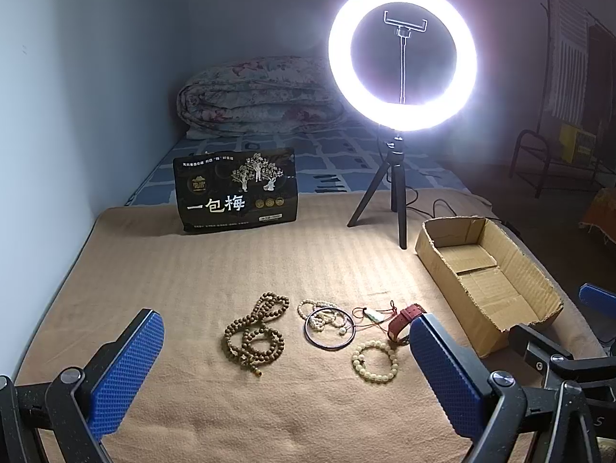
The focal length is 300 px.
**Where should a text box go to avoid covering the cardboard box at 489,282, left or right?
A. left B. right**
A

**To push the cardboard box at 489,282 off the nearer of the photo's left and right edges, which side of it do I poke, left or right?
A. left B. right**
A

